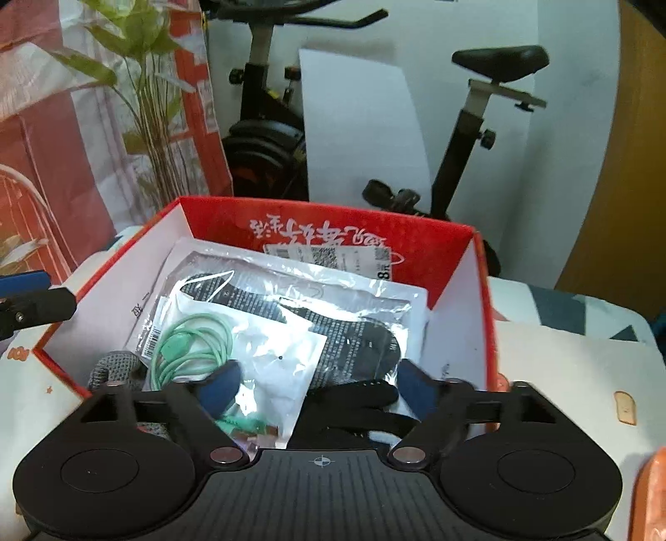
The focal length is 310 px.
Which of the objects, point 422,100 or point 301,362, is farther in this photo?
point 422,100

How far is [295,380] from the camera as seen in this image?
19.1 cm

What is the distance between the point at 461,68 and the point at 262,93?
620 mm

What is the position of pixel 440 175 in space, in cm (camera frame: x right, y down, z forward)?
(32.3, -30.3, 73.5)

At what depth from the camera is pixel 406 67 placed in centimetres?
76.6

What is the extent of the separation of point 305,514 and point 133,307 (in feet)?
0.918

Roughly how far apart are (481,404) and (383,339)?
169mm

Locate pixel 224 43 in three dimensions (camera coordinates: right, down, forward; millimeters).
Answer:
(-273, -728, 667)

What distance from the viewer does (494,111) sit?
0.761 m

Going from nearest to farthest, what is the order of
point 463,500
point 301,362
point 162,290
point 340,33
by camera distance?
point 463,500 → point 301,362 → point 162,290 → point 340,33

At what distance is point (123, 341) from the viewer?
248 mm

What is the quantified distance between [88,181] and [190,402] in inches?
22.40

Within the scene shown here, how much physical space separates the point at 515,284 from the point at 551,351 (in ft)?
0.407

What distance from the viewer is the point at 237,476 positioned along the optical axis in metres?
0.050

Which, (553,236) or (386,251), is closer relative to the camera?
(386,251)

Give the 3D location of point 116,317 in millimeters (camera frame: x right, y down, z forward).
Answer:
(-183, 24, 240)

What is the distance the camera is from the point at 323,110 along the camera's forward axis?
0.689m

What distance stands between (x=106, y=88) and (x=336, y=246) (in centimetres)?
53.8

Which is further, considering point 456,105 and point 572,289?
point 456,105

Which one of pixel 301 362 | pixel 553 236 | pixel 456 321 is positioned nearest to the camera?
pixel 301 362

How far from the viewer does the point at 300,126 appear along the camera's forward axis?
0.772 m

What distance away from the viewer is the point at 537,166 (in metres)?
0.696

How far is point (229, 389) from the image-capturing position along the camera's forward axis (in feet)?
0.383
